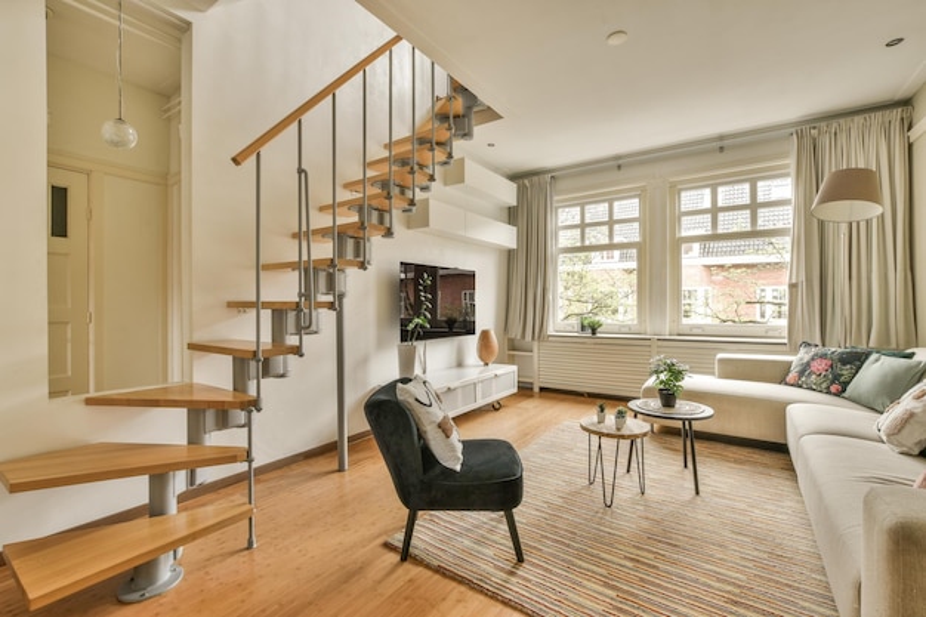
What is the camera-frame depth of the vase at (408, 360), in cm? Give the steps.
Edges: (407, 342), (408, 377)
True span parallel to the image plane ~ 30.3 cm
Span in the image = sqrt((408 - 407)**2 + (377 - 342)**2) = 35 px
Focal length ~ 430 px
Depth = focal length * true span / span in the image = 430 * 30.3 / 35 = 372.3 cm
